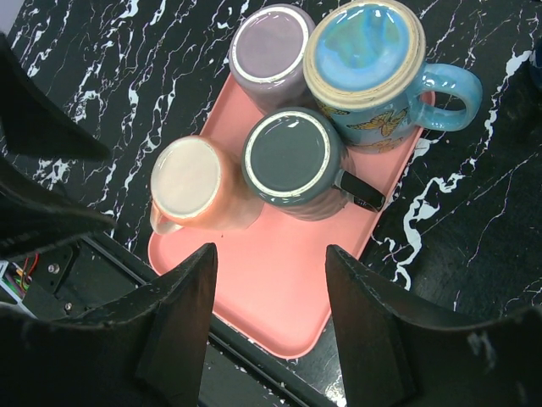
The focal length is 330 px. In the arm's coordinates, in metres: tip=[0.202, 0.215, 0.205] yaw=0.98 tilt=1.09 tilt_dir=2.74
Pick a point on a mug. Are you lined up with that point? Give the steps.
Mug: pixel (367, 71)
Where the gripper would land, going straight down: (341, 260)
Gap right in the image ~ 0.044 m
Gap up in the image ~ 0.121 m
Image right, in the arm's axes = (cos(yaw), sin(yaw)) = (cos(0.98), sin(0.98)) = (0.557, 0.830)
Image up, in the arm's axes = (-sin(yaw), cos(yaw)) = (-0.830, 0.557)
Move = gap right * image right + gap up * image up = 0.044 * (0.557, 0.830) + 0.121 * (-0.830, 0.557) = (-0.076, 0.104) m
Target = tip + move = (0.202, 0.215) + (-0.076, 0.104) = (0.126, 0.319) m
Distance to move = sqrt((-0.076)**2 + 0.104**2) = 0.129 m
Lined up (within 0.02 m)? 0.129 >= 0.02, so no
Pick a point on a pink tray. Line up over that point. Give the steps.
Pink tray: pixel (272, 290)
Where the gripper would land, going straight down: (341, 260)
Gap right in the image ~ -0.071 m
Gap up in the image ~ -0.028 m
Image right, in the arm's axes = (cos(yaw), sin(yaw)) = (cos(0.98), sin(0.98)) = (0.557, 0.830)
Image up, in the arm's axes = (-sin(yaw), cos(yaw)) = (-0.830, 0.557)
Move = gap right * image right + gap up * image up = -0.071 * (0.557, 0.830) + (-0.028) * (-0.830, 0.557) = (-0.016, -0.075) m
Target = tip + move = (0.202, 0.215) + (-0.016, -0.075) = (0.186, 0.140) m
Distance to move = sqrt((-0.016)**2 + (-0.075)**2) = 0.077 m
Lined up before moving (within 0.02 m)? 0.077 >= 0.02, so no
